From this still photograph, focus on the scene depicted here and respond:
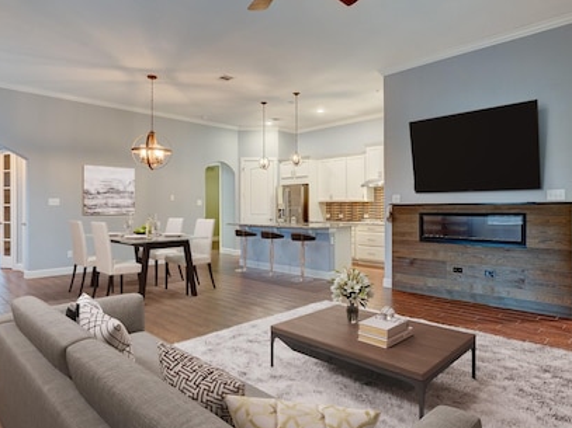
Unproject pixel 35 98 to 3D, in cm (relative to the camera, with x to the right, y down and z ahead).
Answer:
(-415, -192, 675)

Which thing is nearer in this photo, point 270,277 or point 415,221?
point 415,221

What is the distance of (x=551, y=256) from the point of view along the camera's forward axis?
4.22 m

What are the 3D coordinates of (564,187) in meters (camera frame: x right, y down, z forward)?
(3.09, -0.29, 4.24)

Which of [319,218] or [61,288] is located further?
[319,218]

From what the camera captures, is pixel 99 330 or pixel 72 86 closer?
pixel 99 330

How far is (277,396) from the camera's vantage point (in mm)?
2503

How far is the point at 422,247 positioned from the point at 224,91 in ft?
13.6

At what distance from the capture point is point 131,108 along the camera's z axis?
7.80m

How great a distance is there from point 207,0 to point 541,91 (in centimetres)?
378

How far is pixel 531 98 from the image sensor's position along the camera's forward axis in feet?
14.6

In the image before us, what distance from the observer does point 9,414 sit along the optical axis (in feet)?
5.98

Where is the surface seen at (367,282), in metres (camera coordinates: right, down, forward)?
(0.58, 0.48, 2.76)

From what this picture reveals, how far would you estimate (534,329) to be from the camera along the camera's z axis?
376 centimetres

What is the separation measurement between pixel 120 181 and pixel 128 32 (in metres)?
3.75

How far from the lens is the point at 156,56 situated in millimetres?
5217

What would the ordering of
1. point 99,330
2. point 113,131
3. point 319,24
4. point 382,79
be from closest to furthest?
point 99,330 → point 319,24 → point 382,79 → point 113,131

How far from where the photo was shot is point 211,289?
18.7ft

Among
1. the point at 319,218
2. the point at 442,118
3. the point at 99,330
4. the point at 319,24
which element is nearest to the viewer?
the point at 99,330

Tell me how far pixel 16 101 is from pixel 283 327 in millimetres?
6310

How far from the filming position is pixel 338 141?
9216 mm

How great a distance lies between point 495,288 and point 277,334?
3.13m

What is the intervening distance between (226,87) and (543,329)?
551 centimetres
